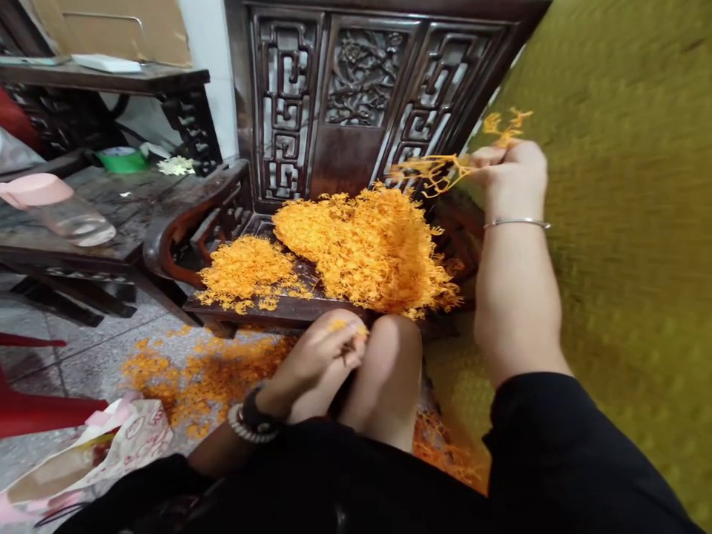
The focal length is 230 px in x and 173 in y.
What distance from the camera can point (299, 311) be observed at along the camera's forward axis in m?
0.522

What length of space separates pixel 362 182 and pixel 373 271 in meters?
0.393

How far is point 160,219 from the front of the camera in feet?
1.048

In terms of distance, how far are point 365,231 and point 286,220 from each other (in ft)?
0.706

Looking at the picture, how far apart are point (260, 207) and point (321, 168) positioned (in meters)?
0.272

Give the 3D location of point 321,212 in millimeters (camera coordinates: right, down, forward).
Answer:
(-96, -200, 637)

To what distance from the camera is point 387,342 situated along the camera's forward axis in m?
0.435

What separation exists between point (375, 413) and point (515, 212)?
16.77 inches

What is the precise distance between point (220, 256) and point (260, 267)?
3.99 inches

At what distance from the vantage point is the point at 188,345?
0.683 meters

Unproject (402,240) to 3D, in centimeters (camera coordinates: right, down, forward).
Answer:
(10.2, -8.2, 56.9)

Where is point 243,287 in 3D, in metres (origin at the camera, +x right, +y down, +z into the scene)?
(-0.255, 0.061, 0.493)

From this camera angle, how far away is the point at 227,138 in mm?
622

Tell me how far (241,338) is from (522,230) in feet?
2.696

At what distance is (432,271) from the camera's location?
49.6 centimetres

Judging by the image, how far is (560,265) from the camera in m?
0.434

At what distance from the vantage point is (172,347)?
0.673 metres

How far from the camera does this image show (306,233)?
59.0 cm
